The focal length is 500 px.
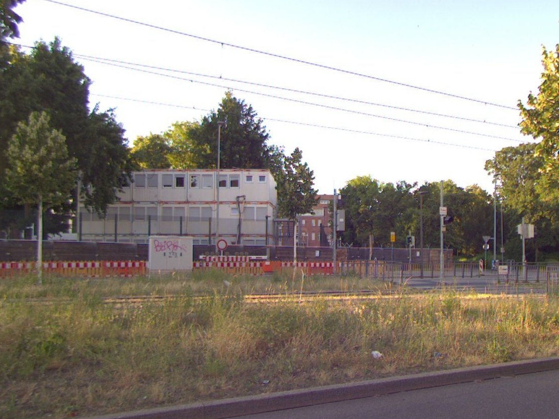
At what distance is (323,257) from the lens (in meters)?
34.7

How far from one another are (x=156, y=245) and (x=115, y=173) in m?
17.7

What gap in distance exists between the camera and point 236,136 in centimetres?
5412

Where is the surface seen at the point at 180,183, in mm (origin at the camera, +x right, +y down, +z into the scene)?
(-8702, -2129, 45607)

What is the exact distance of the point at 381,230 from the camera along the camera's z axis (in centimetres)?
7035

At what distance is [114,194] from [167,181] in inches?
212

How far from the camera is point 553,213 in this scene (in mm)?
59077

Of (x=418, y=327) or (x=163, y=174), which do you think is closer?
(x=418, y=327)

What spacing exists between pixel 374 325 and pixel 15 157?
15420mm

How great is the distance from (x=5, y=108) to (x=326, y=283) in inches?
979

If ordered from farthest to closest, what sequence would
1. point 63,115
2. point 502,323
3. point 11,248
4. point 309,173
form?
point 63,115, point 11,248, point 309,173, point 502,323

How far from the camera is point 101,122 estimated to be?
38334 mm

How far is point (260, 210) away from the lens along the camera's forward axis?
44.6 metres

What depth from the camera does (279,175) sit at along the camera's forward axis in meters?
22.3

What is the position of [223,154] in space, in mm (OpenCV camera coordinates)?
(-5822, -5559, 54229)

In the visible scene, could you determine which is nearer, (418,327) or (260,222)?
(418,327)

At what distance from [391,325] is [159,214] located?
130 ft

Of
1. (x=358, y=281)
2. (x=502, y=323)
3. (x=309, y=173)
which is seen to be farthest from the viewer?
(x=309, y=173)

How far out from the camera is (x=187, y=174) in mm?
45561

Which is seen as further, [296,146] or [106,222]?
[106,222]

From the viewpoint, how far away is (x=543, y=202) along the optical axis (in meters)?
60.3

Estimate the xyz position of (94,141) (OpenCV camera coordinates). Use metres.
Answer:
(-12.44, -4.35, 35.43)

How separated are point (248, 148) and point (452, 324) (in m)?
49.3
